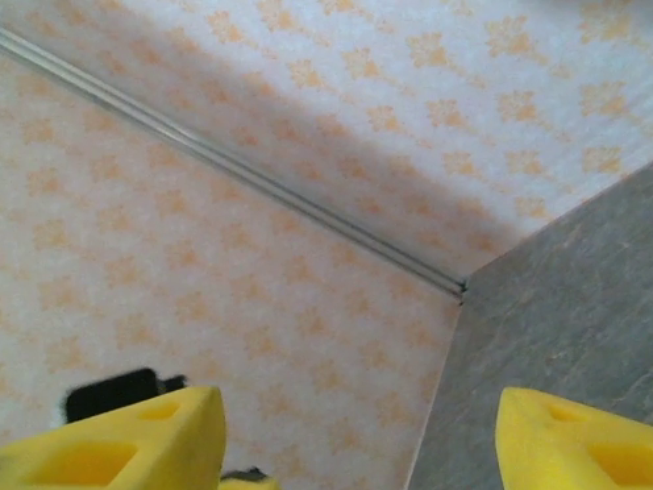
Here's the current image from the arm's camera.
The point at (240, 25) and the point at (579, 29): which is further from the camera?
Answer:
the point at (240, 25)
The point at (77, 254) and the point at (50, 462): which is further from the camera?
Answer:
the point at (77, 254)
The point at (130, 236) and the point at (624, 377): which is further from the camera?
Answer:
the point at (130, 236)
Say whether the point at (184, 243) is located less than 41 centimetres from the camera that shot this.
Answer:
no
